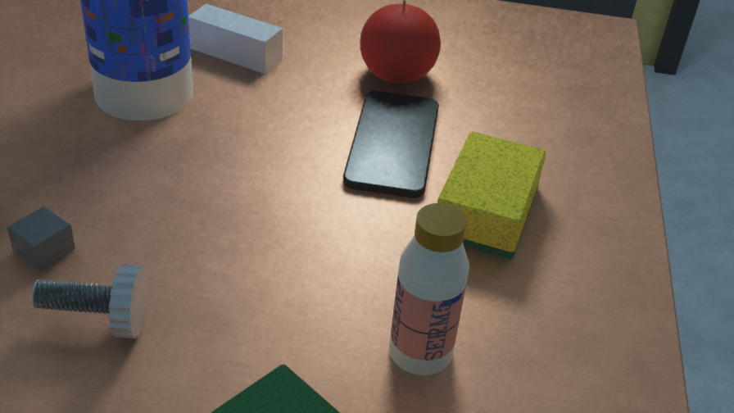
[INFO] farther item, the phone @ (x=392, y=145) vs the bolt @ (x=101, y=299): the phone
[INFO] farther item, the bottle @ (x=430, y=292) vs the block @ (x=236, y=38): the block
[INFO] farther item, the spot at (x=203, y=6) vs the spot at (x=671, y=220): the spot at (x=671, y=220)
